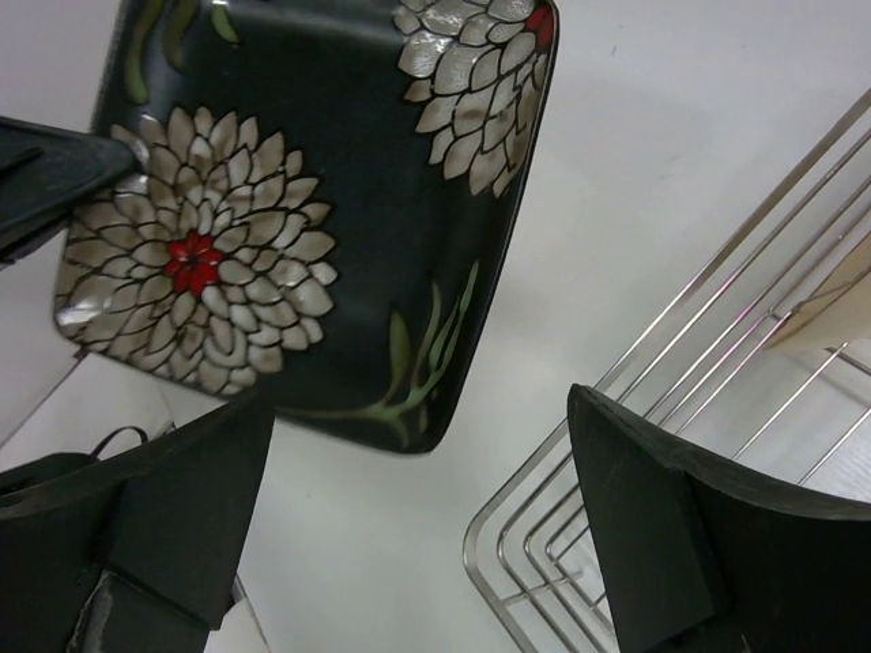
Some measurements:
the dish rack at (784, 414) from gripper fingertips (centimetres)	26
the black plate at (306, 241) from gripper fingertips (centimetres)	11
